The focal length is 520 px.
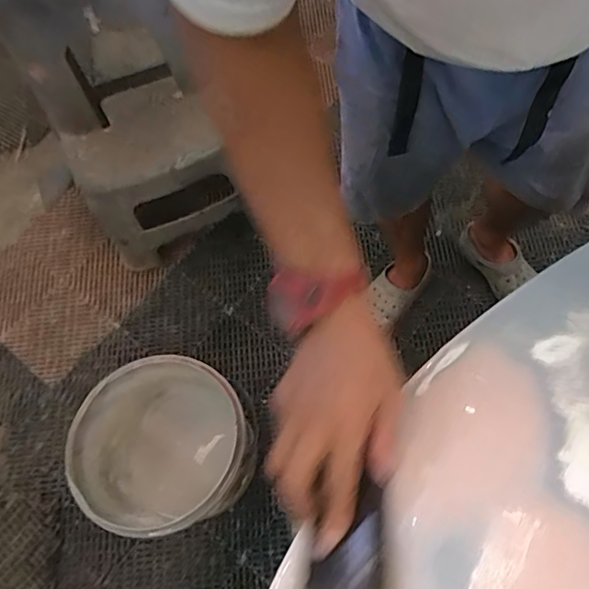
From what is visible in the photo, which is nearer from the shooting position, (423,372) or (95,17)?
(423,372)

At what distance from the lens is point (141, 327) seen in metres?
1.34

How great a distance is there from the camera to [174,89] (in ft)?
5.13

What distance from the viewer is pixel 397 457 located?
16.88 inches

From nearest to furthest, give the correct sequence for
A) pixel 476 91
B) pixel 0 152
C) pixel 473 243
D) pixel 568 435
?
pixel 568 435 < pixel 476 91 < pixel 473 243 < pixel 0 152

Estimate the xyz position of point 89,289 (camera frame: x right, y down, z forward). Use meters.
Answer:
(-0.513, -0.011, 1.404)

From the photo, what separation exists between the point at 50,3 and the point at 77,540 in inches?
41.31

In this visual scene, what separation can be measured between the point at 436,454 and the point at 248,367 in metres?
0.88

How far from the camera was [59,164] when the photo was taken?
1.60 metres

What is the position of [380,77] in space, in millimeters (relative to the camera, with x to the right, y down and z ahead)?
(105, -256, 605)

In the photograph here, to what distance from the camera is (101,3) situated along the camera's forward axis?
1017 mm

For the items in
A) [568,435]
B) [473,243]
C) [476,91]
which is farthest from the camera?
[473,243]

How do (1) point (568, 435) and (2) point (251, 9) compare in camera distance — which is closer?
(2) point (251, 9)

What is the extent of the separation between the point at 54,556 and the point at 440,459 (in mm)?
1027

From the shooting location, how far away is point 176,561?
3.660ft

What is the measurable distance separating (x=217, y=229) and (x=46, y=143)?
1.998 feet

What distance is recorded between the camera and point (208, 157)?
1172 millimetres

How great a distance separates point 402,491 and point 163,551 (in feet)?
2.90

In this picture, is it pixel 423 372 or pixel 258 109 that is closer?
pixel 258 109

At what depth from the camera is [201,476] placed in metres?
1.21

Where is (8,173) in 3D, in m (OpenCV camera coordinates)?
(-0.803, -0.347, 1.597)

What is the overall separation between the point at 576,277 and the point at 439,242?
0.87 metres

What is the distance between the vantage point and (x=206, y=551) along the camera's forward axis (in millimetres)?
1119
